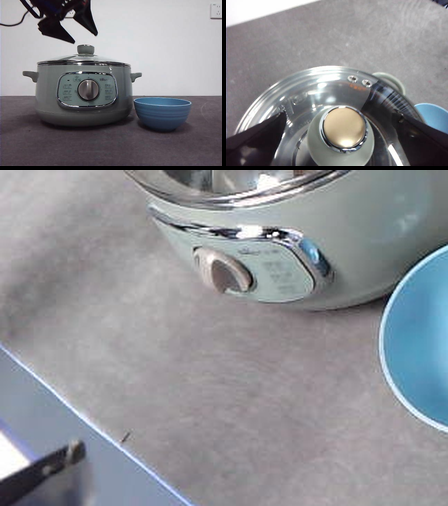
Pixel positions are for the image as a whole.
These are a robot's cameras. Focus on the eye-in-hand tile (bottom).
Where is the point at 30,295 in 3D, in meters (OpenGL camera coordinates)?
(-0.171, 0.038, -0.599)

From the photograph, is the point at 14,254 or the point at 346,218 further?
the point at 14,254

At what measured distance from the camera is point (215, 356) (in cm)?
47.4

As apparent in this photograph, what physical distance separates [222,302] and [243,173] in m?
0.099

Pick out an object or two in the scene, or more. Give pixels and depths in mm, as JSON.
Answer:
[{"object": "steamer", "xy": [344, 226], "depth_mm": 340}]

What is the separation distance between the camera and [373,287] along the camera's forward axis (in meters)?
0.385

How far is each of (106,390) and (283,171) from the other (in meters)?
0.218

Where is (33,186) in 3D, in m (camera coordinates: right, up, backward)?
(-0.189, 0.152, -0.672)

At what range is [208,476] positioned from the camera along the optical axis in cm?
43.3

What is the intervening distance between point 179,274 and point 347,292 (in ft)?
0.586

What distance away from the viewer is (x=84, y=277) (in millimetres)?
577

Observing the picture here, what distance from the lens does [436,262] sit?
0.355 m

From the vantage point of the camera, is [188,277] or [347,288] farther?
[188,277]

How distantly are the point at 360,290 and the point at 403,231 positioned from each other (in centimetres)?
5.0

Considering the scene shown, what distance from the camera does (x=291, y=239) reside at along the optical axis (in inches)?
13.64

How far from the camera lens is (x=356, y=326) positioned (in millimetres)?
427

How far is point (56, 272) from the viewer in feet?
1.959
